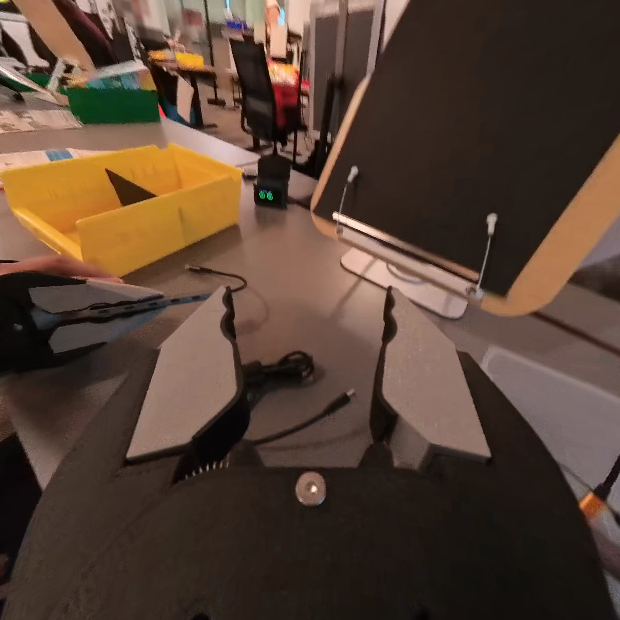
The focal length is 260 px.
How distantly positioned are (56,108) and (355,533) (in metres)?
1.625

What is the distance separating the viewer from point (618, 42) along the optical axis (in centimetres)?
26.4

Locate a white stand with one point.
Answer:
(437, 298)

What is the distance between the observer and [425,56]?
0.337 m

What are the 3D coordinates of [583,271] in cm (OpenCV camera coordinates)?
(219.7, -30.7, 208.8)

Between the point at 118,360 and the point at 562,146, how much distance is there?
54.8 centimetres

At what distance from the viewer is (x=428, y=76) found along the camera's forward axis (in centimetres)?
33.6

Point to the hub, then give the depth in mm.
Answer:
[140, 306], 269 mm

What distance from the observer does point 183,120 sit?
3711 mm

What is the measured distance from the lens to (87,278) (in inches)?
9.99

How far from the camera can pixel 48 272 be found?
259mm

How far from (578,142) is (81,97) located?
4.347 ft

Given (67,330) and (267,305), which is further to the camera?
(267,305)

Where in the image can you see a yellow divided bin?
(127, 204)

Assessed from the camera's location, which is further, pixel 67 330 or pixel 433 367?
pixel 67 330

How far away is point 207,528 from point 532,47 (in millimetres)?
495

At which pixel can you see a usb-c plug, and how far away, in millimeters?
(342, 401), 291 millimeters

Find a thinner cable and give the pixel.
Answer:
(217, 272)

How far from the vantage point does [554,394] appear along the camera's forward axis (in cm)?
23.8

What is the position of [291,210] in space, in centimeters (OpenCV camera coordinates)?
(-4.4, -23.7, 61.9)

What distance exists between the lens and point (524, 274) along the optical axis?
0.305m

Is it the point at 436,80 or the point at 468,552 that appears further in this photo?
the point at 436,80
